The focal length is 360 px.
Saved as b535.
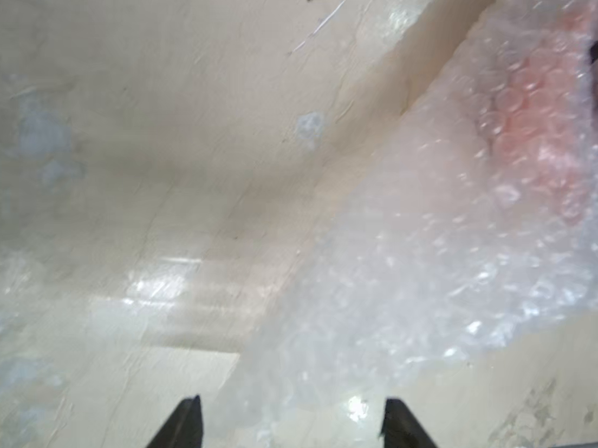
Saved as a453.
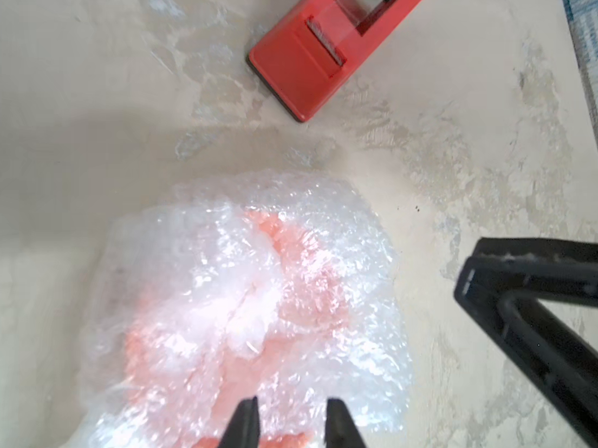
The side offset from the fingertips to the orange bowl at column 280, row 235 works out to 9 mm to the left.
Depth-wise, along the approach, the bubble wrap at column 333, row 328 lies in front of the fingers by 73 mm.
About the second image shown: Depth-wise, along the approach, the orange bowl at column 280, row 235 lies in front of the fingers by 91 mm.
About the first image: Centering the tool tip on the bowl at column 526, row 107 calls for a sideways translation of 95 mm to the right.
